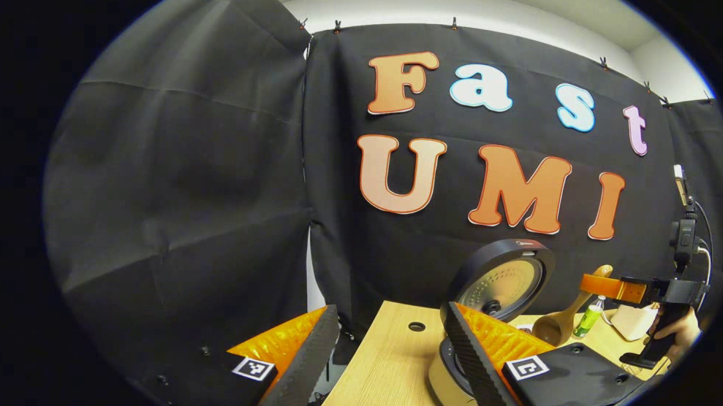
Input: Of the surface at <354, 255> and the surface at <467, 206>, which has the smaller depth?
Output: The surface at <467, 206>.
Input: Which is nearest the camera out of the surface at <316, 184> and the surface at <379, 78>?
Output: The surface at <379, 78>.
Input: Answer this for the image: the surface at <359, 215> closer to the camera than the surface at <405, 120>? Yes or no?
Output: No.
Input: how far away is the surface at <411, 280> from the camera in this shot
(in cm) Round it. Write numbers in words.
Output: Eighty-nine centimetres.
